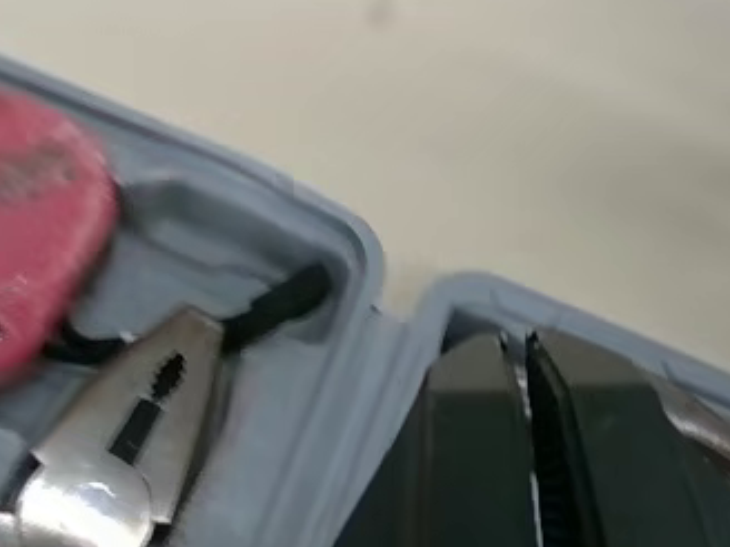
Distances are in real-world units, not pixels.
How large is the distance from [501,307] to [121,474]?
0.084m

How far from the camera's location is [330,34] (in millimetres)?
250

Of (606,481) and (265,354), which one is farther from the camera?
(265,354)

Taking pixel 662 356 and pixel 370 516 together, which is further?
pixel 662 356

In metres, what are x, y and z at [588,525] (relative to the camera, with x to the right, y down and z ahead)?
(0.016, 0.019, 0.063)

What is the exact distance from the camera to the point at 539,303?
0.190 m

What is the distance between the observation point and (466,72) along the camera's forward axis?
9.92 inches

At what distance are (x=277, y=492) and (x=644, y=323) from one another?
0.342 ft

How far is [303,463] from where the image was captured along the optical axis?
161 mm

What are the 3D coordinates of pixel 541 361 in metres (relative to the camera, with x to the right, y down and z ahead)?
(0.017, 0.008, 0.083)

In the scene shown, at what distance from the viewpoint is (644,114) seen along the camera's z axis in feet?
0.843

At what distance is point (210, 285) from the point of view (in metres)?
0.188

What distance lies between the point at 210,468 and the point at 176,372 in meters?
0.022

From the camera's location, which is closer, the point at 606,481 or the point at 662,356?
the point at 606,481

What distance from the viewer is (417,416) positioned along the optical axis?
7.7 centimetres

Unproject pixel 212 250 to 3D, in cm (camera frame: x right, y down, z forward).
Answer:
(-3.3, -0.5, 19.3)

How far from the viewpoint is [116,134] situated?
195 millimetres

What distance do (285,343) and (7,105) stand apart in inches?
2.92

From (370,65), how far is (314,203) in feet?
0.228

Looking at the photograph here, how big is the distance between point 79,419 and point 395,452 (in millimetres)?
99

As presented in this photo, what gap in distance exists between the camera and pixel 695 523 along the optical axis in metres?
0.062
